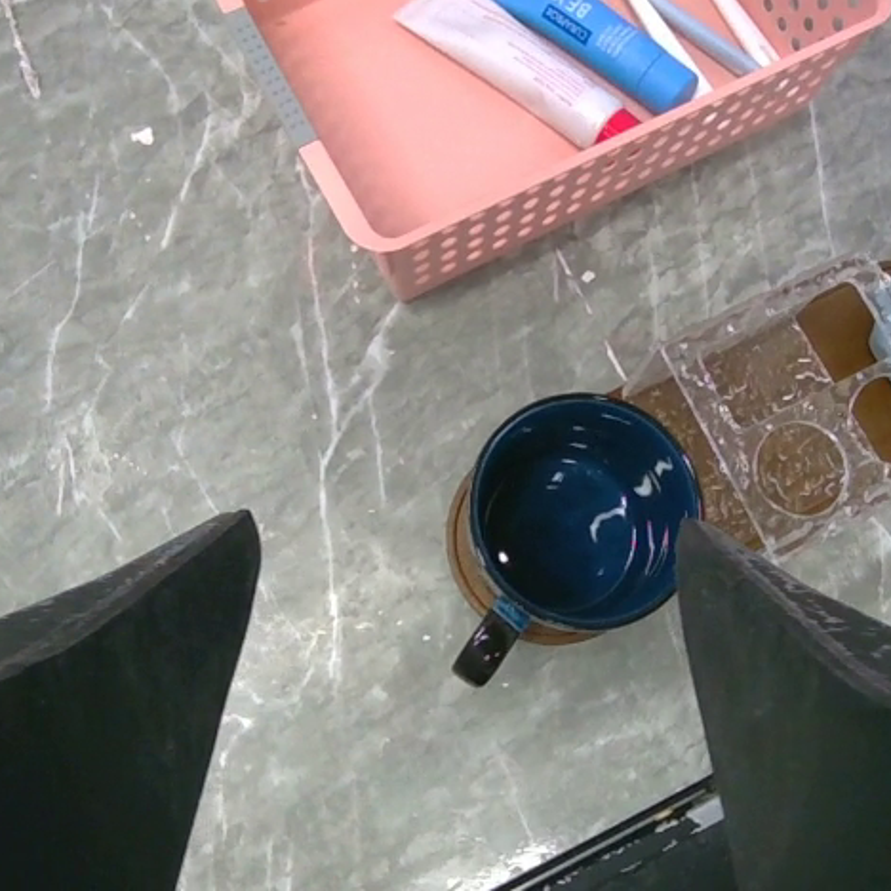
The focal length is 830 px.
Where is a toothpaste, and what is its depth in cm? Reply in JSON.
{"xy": [452, 16], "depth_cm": 46.4}
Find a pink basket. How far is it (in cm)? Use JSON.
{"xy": [448, 176], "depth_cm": 45.7}
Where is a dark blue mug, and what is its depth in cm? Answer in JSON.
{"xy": [587, 492], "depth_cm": 38.7}
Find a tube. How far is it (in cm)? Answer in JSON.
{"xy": [581, 14], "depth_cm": 45.5}
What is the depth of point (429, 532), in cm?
41.5
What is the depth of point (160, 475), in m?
0.415
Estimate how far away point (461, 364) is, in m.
0.435
